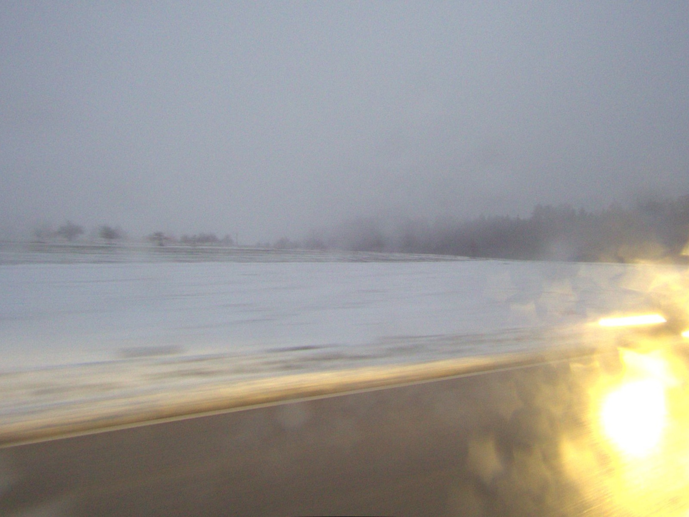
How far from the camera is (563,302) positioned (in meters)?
15.5

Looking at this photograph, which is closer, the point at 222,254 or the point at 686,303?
the point at 686,303

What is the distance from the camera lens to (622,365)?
21.4 ft

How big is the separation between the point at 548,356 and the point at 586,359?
1.88 feet

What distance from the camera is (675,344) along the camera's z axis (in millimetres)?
7692

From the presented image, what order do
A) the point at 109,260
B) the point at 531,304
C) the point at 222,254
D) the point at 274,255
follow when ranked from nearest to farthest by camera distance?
the point at 531,304, the point at 109,260, the point at 222,254, the point at 274,255

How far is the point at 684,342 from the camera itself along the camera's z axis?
7598 mm

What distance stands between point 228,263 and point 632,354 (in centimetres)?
2495

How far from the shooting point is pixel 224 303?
11541mm

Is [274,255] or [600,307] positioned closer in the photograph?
[600,307]

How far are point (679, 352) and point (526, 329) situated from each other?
3.90 meters

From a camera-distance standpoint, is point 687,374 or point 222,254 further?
point 222,254

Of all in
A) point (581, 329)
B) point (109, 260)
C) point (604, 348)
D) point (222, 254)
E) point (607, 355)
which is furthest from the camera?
point (222, 254)

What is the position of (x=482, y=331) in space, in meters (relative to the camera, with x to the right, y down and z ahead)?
(3.46, 1.78, 10.64)

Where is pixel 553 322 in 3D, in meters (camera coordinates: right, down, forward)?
(6.27, 1.83, 12.70)

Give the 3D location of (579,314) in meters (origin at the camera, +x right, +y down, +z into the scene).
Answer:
(7.78, 1.79, 13.97)

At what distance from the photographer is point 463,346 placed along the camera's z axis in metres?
9.63

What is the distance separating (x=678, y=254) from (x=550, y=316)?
581cm

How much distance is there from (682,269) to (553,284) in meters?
15.1

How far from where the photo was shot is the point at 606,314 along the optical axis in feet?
46.8

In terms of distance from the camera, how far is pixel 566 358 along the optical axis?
7.10 metres

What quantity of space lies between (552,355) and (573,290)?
44.2ft

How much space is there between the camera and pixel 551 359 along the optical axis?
23.0ft
